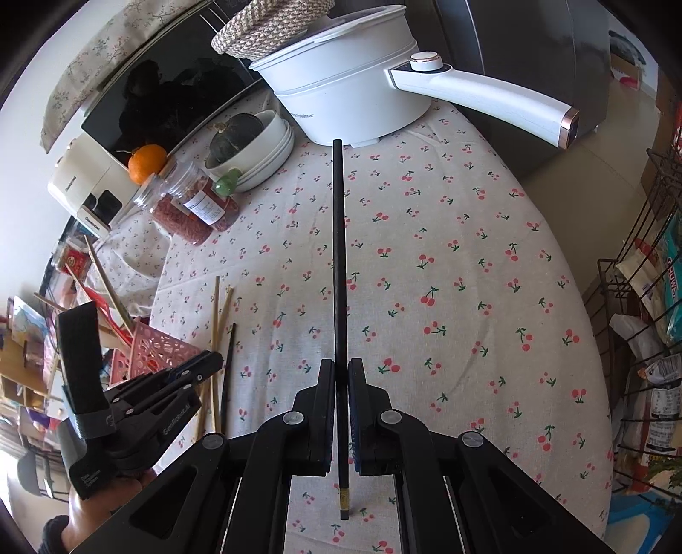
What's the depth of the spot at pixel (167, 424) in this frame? About 11.7 centimeters.
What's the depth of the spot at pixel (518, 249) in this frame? About 18.8 centimeters.
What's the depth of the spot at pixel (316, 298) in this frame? About 25.7 centimeters.
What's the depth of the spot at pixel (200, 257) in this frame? About 37.8 centimeters.
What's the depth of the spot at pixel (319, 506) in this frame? About 16.9 centimeters.
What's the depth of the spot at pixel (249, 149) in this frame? About 32.0 centimeters.
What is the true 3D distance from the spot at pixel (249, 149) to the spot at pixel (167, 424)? About 35.7 centimeters.
